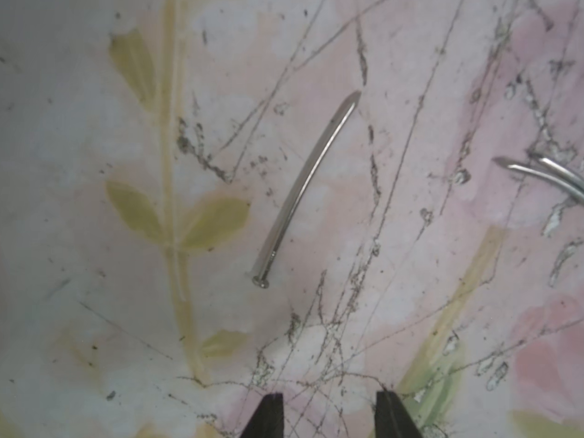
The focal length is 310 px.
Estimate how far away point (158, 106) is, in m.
0.103
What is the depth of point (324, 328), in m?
0.132
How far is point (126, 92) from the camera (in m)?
0.102
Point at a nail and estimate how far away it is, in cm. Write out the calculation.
Location: (278, 231)
Edges: (256, 284), (348, 95)
Apparent size = sqrt((348 - 256)**2 + (284 - 95)**2) = 210 px
Real size ~ 7.3 cm
Depth = focal length * real size / apparent size = 310 * 7.3 / 210 = 10.8 cm
